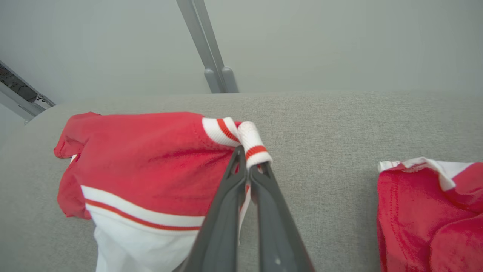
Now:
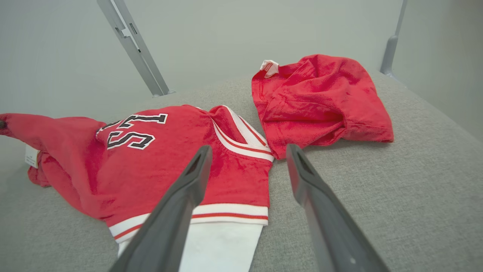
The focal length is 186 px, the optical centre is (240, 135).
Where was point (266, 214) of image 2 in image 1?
out of view
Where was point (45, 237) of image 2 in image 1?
out of view
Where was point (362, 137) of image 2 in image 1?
out of view
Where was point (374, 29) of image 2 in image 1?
out of view
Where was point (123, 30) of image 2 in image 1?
out of view
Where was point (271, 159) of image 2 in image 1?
out of view
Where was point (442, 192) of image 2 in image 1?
out of view
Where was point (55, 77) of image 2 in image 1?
[105, 33]
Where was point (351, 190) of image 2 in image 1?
out of view
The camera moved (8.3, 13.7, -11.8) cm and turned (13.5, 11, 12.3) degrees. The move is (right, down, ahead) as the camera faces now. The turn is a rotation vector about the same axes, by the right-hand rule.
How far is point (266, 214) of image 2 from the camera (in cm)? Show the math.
Same point in image 1: out of view, so can't triangulate
Depth by eye ≈ 17.8 cm
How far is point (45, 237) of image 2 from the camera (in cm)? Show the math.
Same point in image 1: out of view, so can't triangulate
Depth by eye ≈ 21.4 cm
